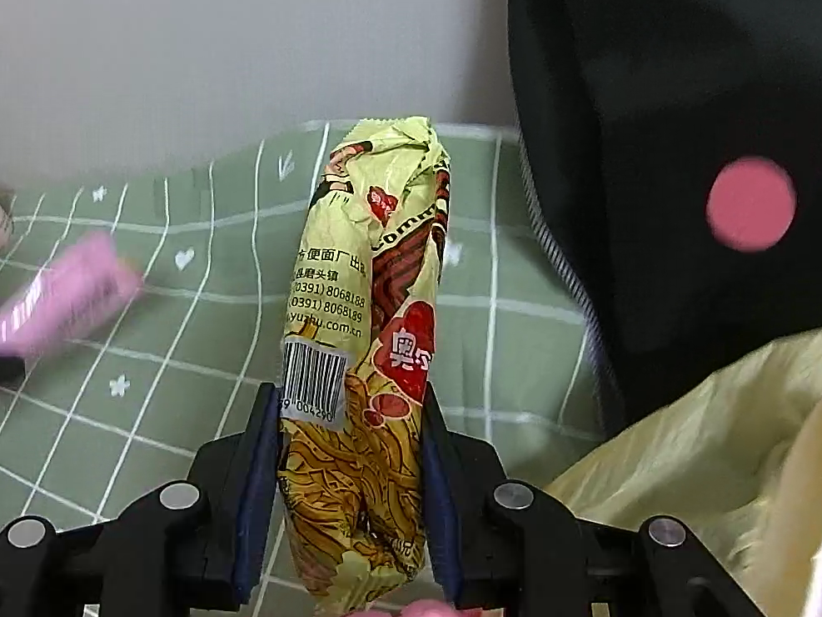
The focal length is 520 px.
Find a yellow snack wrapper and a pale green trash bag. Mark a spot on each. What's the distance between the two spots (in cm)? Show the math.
Yellow snack wrapper: pixel (369, 328), depth ≈ 10.9 cm
Pale green trash bag: pixel (702, 462), depth ≈ 12.2 cm
Gap in the image plane ≈ 11.5 cm
Depth gap = 12.2 - 10.9 = 1.3 cm
Straight-line distance = √(gap in the image plane² + depth gap²) = √(11.5² + 1.3²) = 11.6 cm
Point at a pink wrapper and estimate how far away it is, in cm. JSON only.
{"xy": [61, 303], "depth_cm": 21.1}
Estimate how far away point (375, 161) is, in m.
0.141
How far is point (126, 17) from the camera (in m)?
0.279
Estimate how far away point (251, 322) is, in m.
0.296
